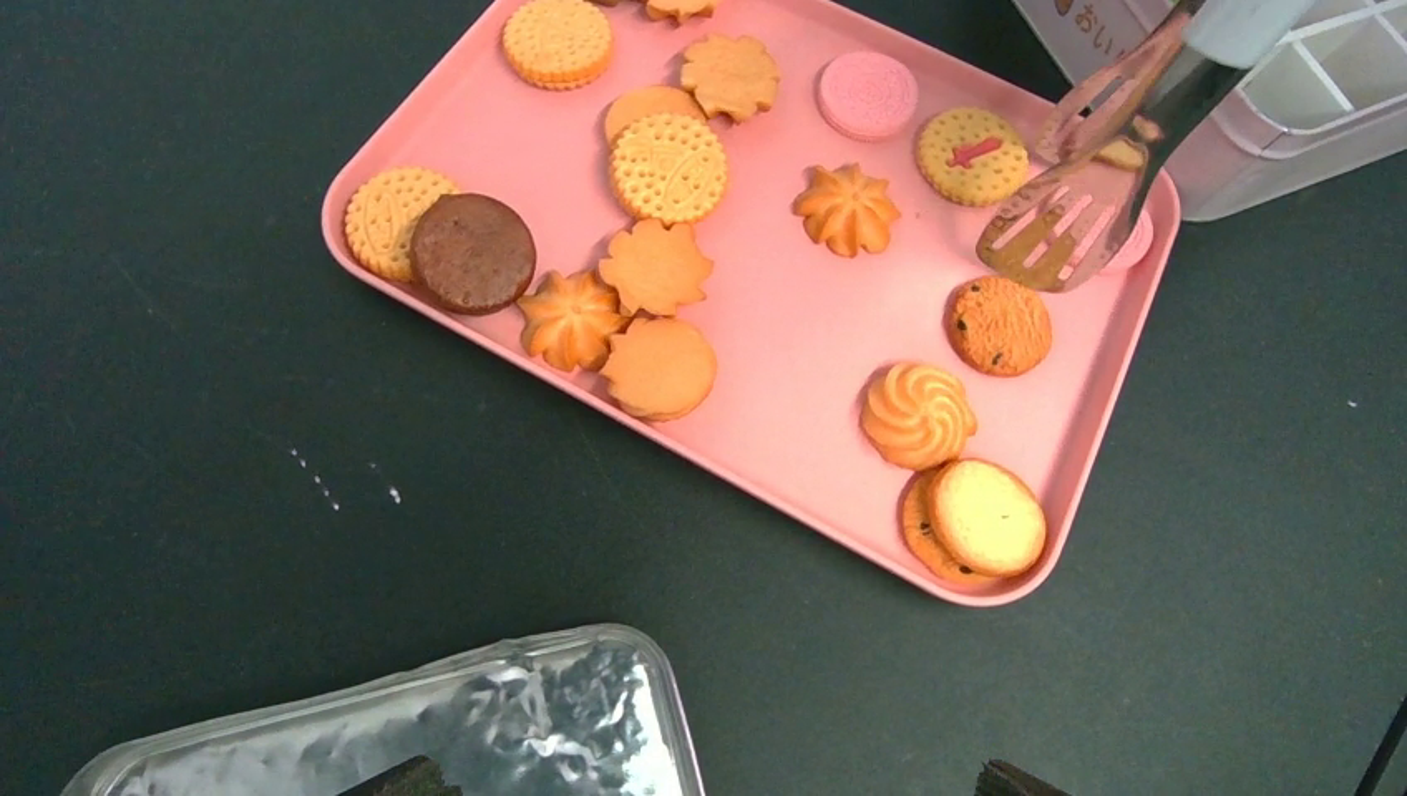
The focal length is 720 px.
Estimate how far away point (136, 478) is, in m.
0.253
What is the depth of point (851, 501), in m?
0.261
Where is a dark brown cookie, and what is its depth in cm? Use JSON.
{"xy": [472, 239], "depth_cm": 26.1}
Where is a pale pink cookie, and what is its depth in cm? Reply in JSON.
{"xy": [866, 92], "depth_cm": 31.9}
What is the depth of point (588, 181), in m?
0.300
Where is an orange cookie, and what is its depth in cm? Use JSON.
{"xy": [999, 319], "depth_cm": 28.1}
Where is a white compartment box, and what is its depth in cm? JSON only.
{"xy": [1306, 123], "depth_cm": 28.3}
